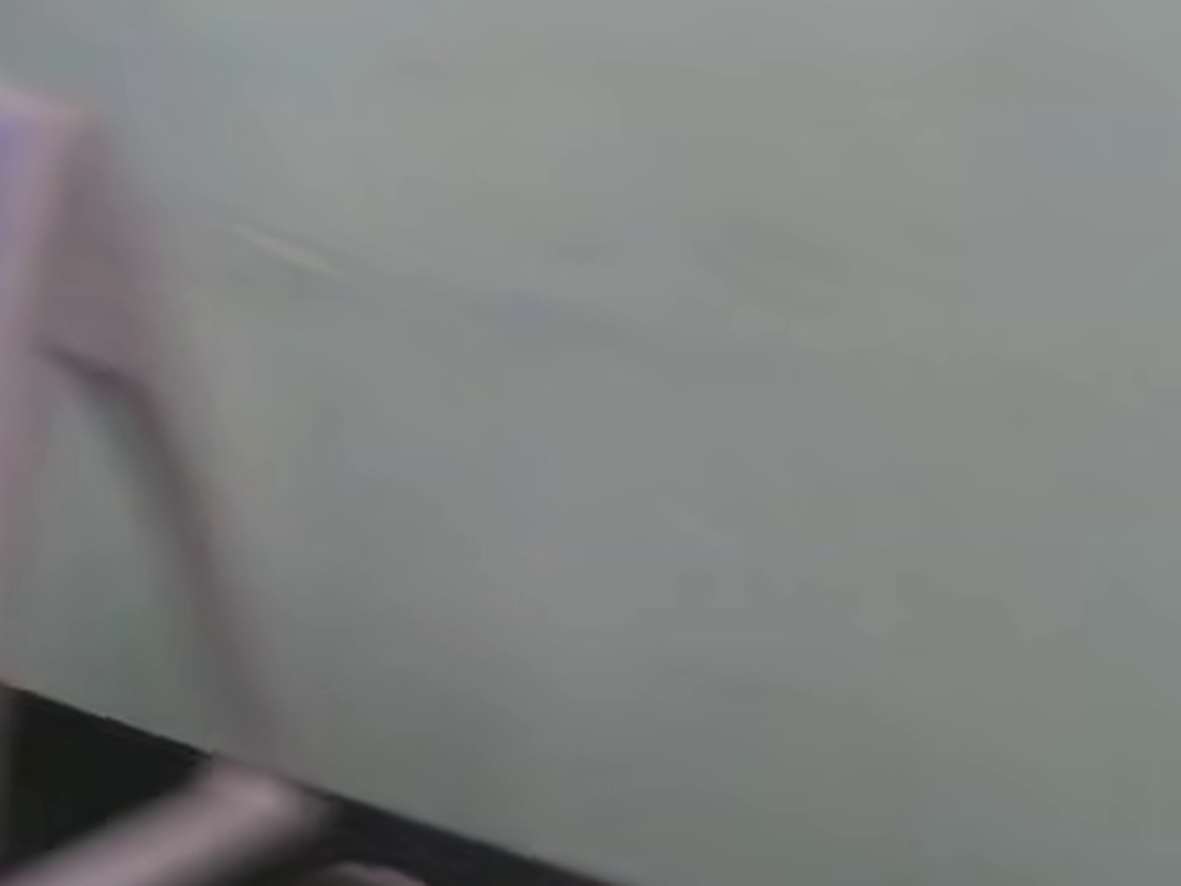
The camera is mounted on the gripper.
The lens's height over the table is 27 cm.
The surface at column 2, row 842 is 0 cm above the table.
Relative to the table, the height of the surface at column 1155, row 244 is 21 cm.
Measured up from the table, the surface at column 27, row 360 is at 19 cm.
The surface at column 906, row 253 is 20 cm above the table.
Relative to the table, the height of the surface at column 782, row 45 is 30 cm.
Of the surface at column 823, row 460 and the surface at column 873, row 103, the surface at column 873, row 103 is higher.
